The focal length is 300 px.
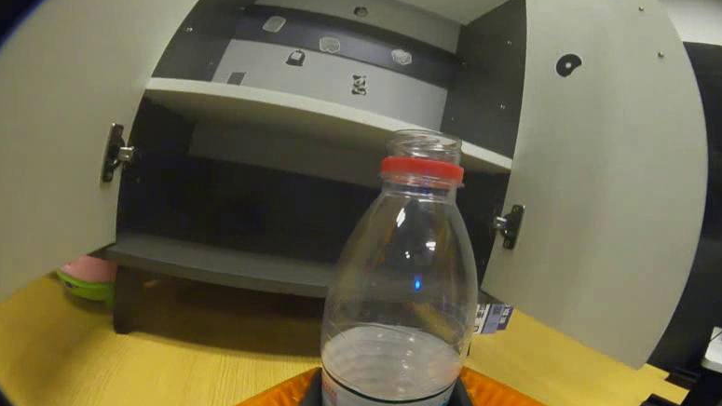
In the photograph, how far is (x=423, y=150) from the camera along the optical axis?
0.098m

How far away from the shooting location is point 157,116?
303 millimetres

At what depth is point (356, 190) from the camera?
1.816 ft

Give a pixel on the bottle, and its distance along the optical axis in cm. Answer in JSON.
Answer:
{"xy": [395, 323], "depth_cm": 8.9}

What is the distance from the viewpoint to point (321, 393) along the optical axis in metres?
0.109

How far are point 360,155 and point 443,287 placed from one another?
0.471 metres

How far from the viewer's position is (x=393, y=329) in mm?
89

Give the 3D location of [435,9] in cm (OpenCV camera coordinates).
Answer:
(16.3, -53.3, 55.7)

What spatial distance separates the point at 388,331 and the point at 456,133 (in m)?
0.529

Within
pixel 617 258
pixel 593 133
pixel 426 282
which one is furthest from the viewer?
pixel 593 133

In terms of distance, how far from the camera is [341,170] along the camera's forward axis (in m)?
0.543

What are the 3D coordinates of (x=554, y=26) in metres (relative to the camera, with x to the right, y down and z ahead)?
(0.266, -0.299, 0.286)

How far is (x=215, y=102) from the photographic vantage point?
28.8cm

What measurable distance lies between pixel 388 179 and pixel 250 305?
40.5 centimetres

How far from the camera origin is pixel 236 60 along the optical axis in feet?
1.616

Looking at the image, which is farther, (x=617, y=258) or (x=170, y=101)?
(x=170, y=101)

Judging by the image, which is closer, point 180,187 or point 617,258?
point 617,258

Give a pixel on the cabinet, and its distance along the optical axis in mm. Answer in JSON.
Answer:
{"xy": [311, 164], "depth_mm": 529}

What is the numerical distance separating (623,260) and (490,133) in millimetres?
314

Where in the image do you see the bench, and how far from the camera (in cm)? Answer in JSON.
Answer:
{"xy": [162, 369], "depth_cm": 21.4}
